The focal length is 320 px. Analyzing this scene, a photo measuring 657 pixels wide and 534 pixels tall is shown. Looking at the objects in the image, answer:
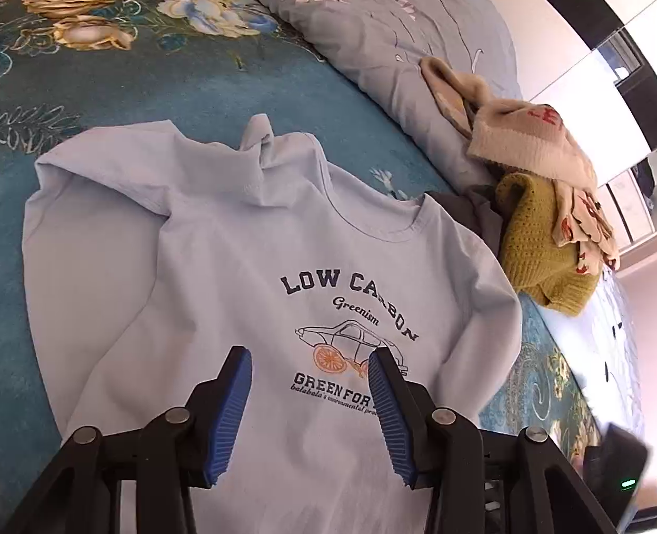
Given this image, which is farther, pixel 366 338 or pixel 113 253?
pixel 366 338

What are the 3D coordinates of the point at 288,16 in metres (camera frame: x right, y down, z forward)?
(-0.054, -0.395, 0.395)

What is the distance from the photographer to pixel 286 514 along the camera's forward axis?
0.160m

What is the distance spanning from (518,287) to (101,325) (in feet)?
1.445

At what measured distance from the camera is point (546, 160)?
0.358 m

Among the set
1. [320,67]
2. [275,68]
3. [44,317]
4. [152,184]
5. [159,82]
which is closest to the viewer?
[44,317]

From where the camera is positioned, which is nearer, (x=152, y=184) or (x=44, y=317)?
(x=44, y=317)

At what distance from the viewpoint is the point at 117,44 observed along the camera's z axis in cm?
23.9

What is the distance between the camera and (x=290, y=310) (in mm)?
228

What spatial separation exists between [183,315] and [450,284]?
0.285 metres

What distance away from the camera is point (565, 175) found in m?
0.369

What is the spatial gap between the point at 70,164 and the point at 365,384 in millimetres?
255

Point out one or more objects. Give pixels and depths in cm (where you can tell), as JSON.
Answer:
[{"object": "light blue long-sleeve shirt", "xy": [249, 277], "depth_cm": 21.9}, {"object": "grey-blue flowered quilt", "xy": [386, 19]}, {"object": "olive knit", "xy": [544, 256], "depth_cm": 36.3}, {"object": "cream patterned garment", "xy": [528, 146], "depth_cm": 36.0}, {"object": "teal floral bed cover", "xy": [38, 72]}]

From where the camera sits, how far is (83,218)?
0.170 meters

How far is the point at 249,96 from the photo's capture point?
0.999 ft

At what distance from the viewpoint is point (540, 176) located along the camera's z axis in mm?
363

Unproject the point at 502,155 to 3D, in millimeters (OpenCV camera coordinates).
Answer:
(240, -151, 378)

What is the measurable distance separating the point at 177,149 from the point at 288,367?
0.172m
